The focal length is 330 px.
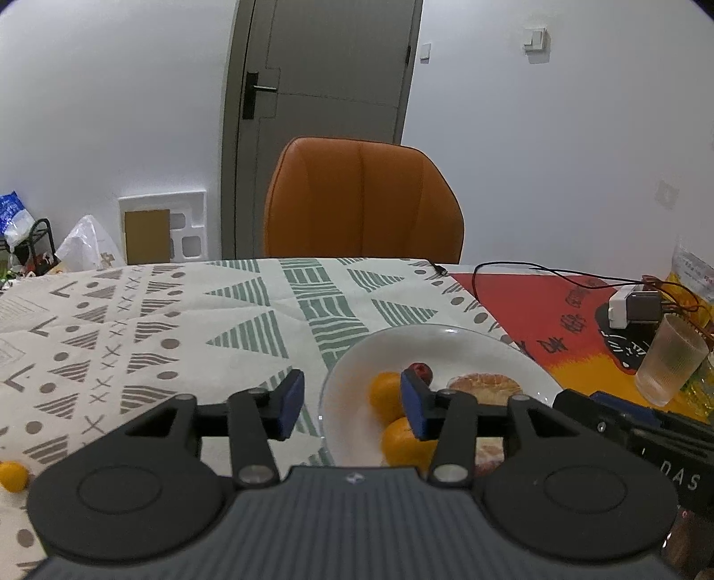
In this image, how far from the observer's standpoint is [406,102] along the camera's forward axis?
148.9 centimetres

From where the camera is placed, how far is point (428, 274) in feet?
1.569

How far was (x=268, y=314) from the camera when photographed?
1.110 ft

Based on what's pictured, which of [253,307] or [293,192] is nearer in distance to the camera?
[253,307]

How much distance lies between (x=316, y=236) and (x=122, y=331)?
448 millimetres

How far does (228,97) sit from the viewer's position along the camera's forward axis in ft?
4.021

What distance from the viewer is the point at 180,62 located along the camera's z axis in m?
1.056

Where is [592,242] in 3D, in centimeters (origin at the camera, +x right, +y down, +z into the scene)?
(61.6, -14.4, 68.9)

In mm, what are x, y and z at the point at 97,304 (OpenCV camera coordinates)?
(-300, 8, 303)

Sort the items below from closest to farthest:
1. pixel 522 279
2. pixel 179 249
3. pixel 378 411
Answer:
pixel 378 411
pixel 522 279
pixel 179 249

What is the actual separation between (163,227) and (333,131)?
94.4cm

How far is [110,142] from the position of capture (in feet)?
3.675

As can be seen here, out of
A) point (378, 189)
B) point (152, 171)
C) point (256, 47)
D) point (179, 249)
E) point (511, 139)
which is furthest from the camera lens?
point (179, 249)

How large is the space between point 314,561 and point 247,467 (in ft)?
0.094

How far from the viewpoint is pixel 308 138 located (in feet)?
2.146

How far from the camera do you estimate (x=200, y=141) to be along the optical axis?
4.251 feet

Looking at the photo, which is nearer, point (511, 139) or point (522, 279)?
point (522, 279)

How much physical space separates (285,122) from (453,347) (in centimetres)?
145.1

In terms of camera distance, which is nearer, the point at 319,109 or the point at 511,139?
the point at 511,139

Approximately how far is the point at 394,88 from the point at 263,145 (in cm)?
72.0

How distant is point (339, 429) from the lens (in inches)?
7.91

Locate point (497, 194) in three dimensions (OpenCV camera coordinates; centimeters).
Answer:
(48.5, -35.0, 101.6)

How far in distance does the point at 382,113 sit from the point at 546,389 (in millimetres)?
1603
